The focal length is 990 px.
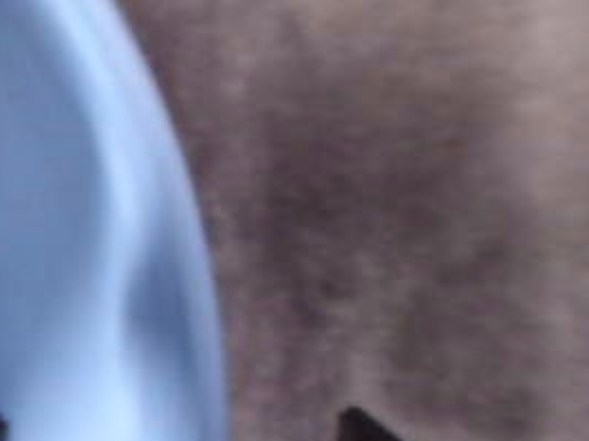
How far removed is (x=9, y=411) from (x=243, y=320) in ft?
0.133

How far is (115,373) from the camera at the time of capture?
143mm

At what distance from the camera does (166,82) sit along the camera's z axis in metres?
0.145

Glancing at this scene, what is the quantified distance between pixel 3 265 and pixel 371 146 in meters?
0.060

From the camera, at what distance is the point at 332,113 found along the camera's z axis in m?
0.138

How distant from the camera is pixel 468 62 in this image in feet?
0.436

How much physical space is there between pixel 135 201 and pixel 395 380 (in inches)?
1.72

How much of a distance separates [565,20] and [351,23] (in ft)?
0.088

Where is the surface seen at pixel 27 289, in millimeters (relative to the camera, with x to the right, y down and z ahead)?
(-41, 11, 149)

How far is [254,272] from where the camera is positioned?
14.1 centimetres

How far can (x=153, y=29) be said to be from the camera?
0.477 ft

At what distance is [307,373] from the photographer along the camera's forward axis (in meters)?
0.139

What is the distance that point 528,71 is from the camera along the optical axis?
131mm

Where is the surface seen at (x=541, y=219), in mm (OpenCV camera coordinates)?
(31, 0, 131)

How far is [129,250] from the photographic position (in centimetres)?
14.2

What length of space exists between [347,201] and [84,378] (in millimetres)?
47

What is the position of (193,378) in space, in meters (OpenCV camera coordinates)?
(-0.013, 0.020, 0.128)

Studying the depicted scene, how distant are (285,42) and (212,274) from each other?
35 mm
